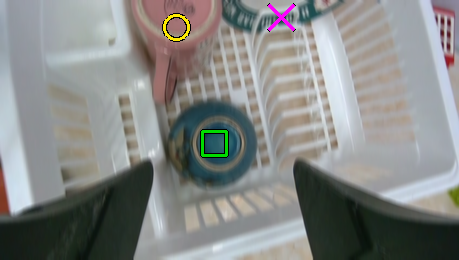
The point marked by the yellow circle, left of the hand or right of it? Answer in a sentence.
To center on the point marked by the yellow circle, the arm must translate left.

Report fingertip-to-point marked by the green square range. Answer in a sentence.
Measured at the fingertips, my distance to the point marked by the green square is 12.3 cm.

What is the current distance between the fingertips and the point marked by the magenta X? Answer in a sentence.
Measured from the fingertips, the point marked by the magenta X is 27.6 cm away.

